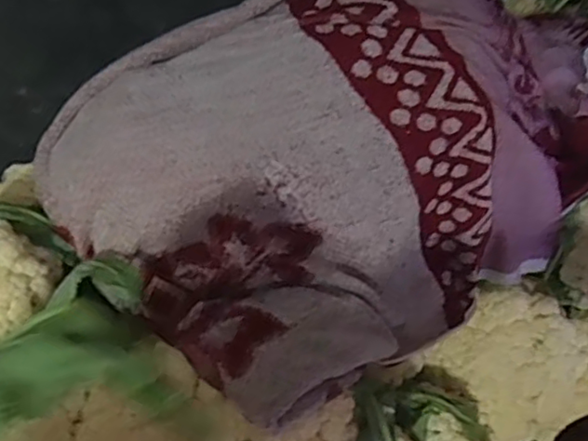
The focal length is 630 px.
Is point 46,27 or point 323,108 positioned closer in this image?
point 323,108

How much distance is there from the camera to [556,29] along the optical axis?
2.307 ft

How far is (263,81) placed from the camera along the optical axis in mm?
473

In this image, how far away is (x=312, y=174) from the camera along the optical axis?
0.48 m

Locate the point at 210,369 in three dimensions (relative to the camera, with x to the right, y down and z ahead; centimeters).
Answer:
(-5.7, 10.0, 43.0)

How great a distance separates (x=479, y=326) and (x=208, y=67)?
41.8 cm

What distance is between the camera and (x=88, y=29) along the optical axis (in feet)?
1.97

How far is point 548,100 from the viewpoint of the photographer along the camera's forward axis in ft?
2.17

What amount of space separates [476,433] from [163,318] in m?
0.34

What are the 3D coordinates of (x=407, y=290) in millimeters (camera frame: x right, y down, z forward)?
(102, 62, 567)

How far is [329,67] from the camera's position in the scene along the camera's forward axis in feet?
1.59

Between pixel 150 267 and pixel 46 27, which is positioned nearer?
pixel 150 267

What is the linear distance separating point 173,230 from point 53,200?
136 millimetres

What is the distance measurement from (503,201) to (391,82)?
20.0 centimetres

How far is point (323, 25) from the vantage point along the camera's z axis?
1.612 ft

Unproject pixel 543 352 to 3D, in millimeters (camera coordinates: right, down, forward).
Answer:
(263, 138, 674)

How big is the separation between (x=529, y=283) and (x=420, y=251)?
9.09 inches

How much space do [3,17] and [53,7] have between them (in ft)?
0.15

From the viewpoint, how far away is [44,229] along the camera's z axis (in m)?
0.51

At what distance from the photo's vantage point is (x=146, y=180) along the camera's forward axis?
1.474 ft

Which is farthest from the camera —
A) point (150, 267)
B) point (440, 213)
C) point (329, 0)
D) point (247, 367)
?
point (440, 213)

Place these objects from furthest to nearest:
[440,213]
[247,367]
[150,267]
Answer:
[440,213]
[150,267]
[247,367]

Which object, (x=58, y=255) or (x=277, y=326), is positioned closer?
(x=277, y=326)
